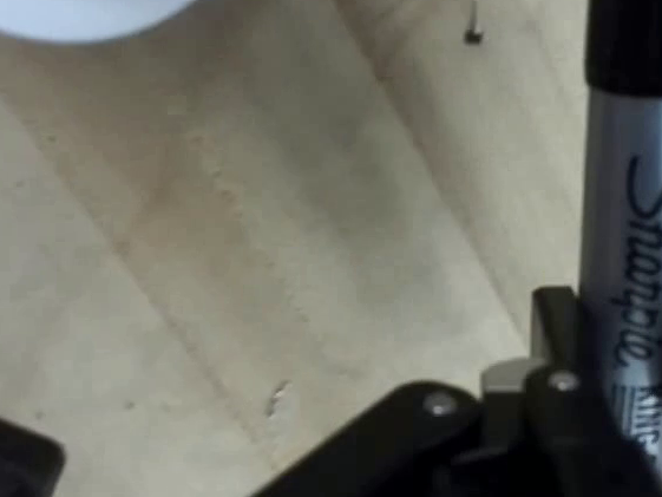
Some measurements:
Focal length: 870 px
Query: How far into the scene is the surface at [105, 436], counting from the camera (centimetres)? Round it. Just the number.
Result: 29
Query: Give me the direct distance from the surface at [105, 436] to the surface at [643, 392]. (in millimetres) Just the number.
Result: 187
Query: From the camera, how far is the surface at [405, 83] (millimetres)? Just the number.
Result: 228
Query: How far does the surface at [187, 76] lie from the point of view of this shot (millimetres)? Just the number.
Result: 238
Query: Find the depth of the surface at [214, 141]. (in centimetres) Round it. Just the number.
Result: 24
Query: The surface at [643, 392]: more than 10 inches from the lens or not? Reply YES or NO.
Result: NO.
